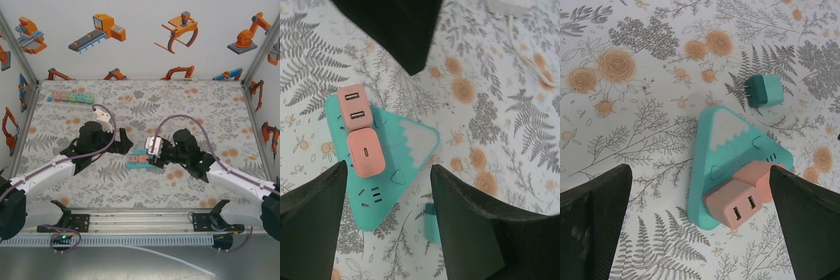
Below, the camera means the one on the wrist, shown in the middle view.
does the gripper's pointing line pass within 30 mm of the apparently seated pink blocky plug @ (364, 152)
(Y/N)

N.

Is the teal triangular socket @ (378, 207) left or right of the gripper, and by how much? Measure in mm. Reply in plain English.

The arm's lateral step to align the jaws with the teal triangular socket @ (378, 207) is 11 mm to the left.

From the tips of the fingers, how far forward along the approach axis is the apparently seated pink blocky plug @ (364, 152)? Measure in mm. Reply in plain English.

To be level with the apparently seated pink blocky plug @ (364, 152), the gripper must still advance 41 mm.

